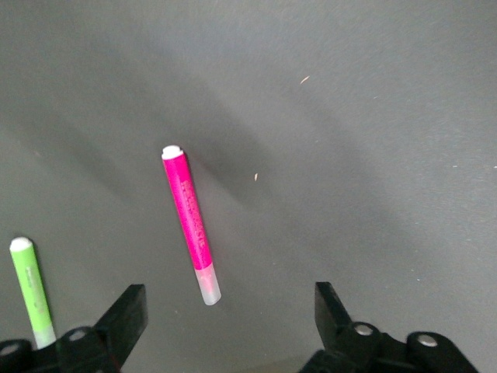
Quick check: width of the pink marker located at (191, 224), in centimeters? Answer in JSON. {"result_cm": 1.6}
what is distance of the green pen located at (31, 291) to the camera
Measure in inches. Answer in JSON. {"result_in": 10.7}
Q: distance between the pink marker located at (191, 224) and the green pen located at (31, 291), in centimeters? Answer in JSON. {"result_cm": 17.5}
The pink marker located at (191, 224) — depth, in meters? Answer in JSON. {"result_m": 0.226}
